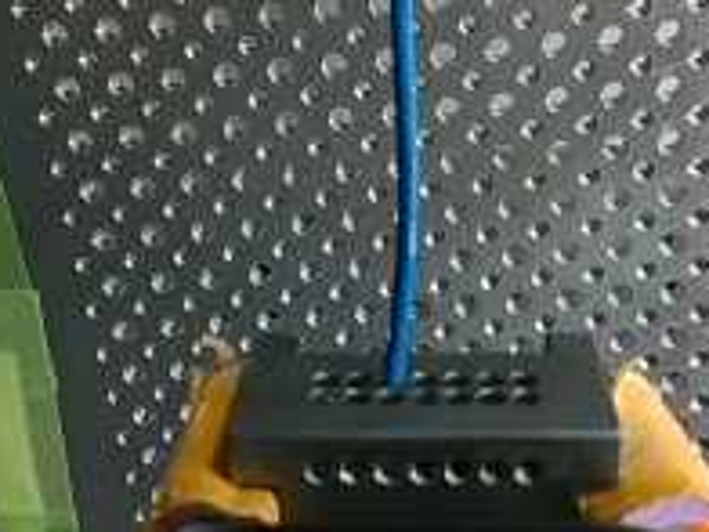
The camera sees point x=229, y=124 at a depth of 412 mm.
Point x=681, y=370 is at a depth of 431 mm.
In camera coordinates, point x=696, y=316 has a depth of 424 mm.
